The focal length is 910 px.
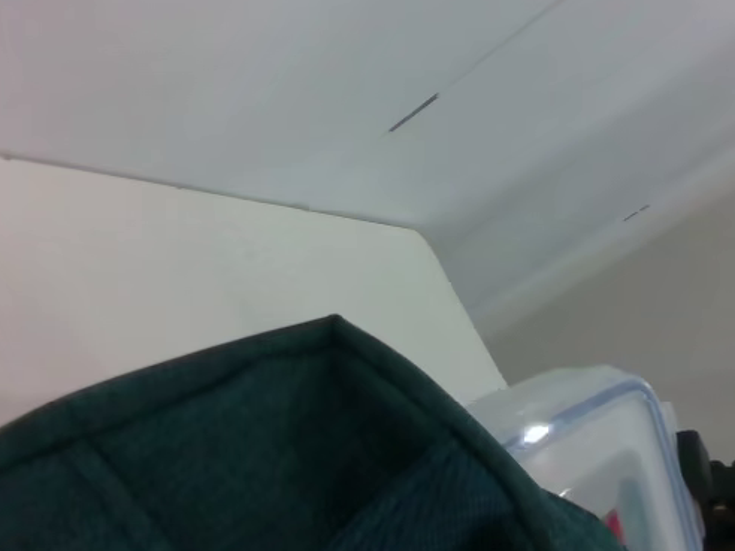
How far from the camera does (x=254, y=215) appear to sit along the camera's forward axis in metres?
0.668

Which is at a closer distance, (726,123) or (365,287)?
(365,287)

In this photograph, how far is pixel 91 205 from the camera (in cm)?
52.2

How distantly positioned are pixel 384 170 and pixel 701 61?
324 mm

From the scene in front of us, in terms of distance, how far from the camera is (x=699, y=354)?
1475 mm

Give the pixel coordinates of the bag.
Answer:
[301, 521]

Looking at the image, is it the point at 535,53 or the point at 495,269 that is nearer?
the point at 535,53

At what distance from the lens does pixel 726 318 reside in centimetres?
145.7

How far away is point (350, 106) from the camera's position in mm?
603

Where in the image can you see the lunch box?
(614, 477)

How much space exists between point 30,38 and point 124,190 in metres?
0.155

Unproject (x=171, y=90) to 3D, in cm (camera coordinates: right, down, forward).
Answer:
(-10.5, -9.9, 49.5)

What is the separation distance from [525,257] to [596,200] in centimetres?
14.3

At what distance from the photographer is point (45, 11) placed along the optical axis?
398 mm

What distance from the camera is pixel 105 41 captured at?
1.422ft

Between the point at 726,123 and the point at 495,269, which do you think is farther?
the point at 495,269

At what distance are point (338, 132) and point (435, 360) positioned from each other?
251 millimetres

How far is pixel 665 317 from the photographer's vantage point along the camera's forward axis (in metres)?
1.492

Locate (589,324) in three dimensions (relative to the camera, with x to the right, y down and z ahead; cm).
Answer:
(37.8, 8.4, 154.0)
